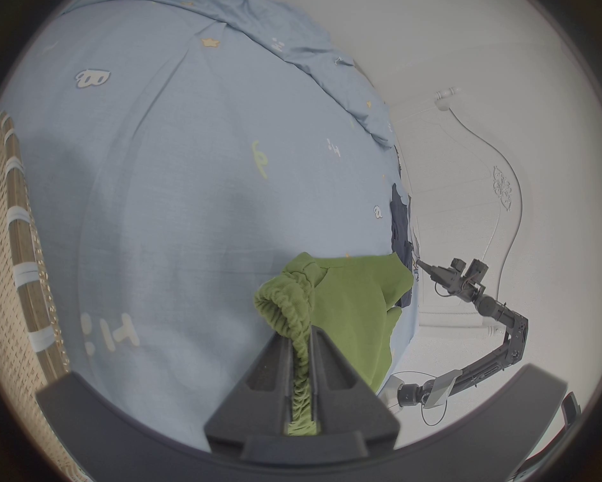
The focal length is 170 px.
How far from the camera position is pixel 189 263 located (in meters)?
0.12

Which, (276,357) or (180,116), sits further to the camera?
(180,116)

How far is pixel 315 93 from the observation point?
1.035ft

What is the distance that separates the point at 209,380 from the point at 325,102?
21.83 inches

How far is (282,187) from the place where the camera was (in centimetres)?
20.9

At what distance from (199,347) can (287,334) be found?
0.10 metres

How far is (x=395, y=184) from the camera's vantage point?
2.202ft

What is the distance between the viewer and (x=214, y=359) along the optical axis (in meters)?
0.12

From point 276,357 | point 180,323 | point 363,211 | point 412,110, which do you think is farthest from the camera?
point 412,110

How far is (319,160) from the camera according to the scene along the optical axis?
0.912ft

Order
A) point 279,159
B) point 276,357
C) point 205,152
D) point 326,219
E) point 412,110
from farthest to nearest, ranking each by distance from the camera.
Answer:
1. point 412,110
2. point 326,219
3. point 279,159
4. point 205,152
5. point 276,357

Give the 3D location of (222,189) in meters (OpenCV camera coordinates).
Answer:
(-0.079, -0.051, 0.152)

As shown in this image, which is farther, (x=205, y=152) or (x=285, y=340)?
(x=205, y=152)

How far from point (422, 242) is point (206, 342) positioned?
1.00m

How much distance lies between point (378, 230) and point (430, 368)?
0.76 metres

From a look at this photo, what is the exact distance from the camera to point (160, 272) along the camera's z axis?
106 mm

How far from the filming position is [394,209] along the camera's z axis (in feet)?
1.83

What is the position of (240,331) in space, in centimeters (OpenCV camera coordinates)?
(-6.1, 9.0, 14.7)

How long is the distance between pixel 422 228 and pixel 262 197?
0.93 metres

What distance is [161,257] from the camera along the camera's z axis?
10.8 cm

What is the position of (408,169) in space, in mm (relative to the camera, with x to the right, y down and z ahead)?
(653, -431, 849)

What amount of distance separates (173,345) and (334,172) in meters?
0.35

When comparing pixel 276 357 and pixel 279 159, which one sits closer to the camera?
pixel 276 357
